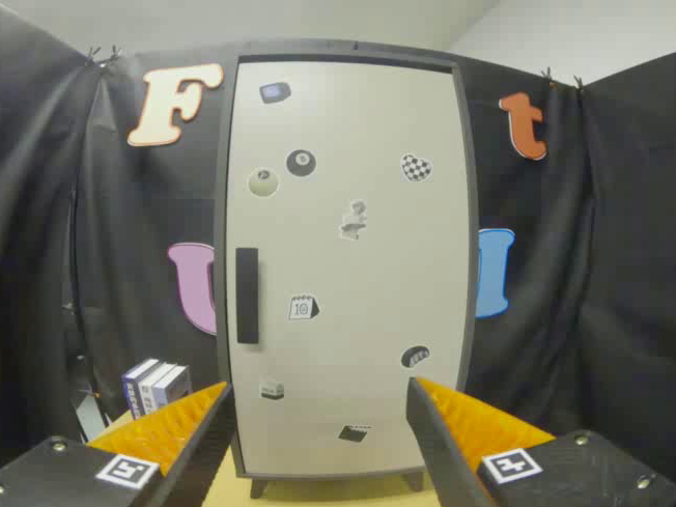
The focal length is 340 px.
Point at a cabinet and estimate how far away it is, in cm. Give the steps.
Pixel: (346, 266)
Edges: (224, 266), (475, 266)
Size in the image = 475 - 224 = 251 px
Actual size ≈ 34.0 cm
Depth = focal length × actual size / size in the image = 340 × 34.0 / 251 = 46.1 cm
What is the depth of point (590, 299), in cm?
87.0
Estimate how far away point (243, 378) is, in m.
0.44
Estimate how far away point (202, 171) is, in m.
0.82
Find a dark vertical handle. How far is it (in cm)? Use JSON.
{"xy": [247, 294], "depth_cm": 41.7}
